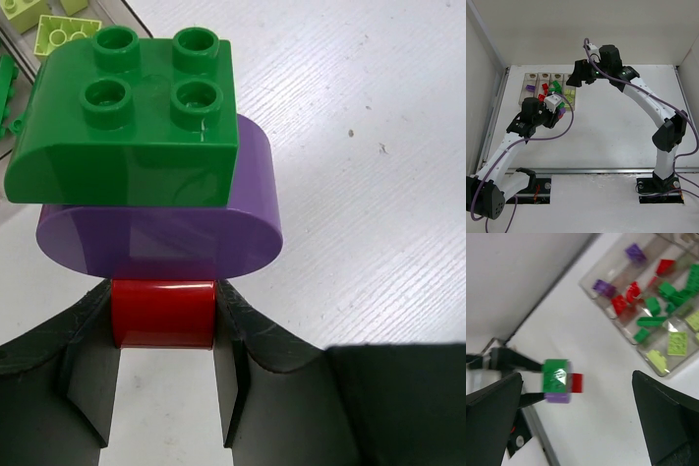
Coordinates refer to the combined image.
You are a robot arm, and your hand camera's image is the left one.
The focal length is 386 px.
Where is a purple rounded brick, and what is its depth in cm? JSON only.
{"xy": [158, 236], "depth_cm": 9.4}
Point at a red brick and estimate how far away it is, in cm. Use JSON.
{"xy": [164, 312], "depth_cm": 11.8}
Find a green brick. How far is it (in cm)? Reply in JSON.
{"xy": [128, 118], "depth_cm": 6.9}
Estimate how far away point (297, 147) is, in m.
0.297
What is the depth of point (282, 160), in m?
0.297
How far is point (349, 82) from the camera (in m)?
0.299
